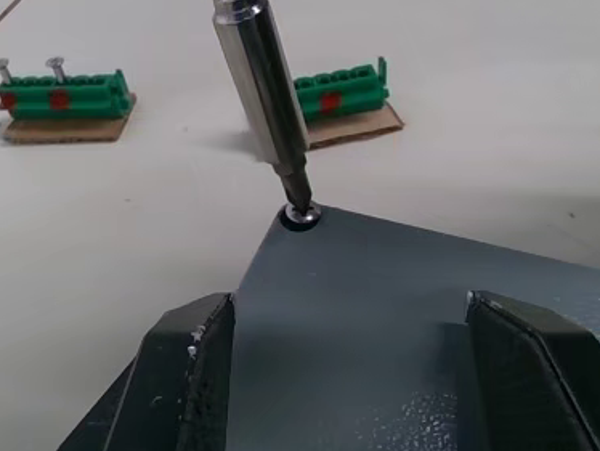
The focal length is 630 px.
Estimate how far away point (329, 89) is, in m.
0.206
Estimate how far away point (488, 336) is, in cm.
9.2
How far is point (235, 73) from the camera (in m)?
0.093
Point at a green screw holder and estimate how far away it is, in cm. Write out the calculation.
Pixel: (342, 93)
Endpoints: (339, 71), (350, 113)
Span in pixels = √((350 - 339)² + (113 - 71)²) = 43 px
Actual span ≈ 1.4 cm
Distance = focal length · actual span / span in pixels = 630 · 1.4 / 43 = 20.5 cm
